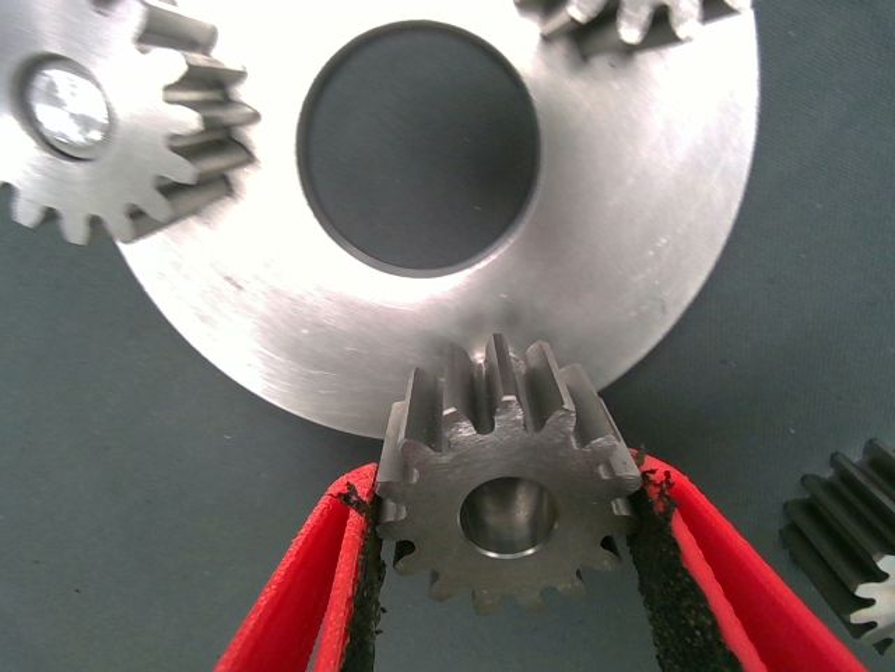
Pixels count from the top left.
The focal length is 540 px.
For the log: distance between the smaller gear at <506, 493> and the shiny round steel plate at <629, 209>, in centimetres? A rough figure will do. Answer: 6cm
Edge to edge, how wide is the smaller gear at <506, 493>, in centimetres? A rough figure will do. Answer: 4cm
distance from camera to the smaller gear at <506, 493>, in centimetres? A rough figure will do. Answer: 9cm
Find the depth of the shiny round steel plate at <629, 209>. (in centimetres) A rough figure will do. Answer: 11cm
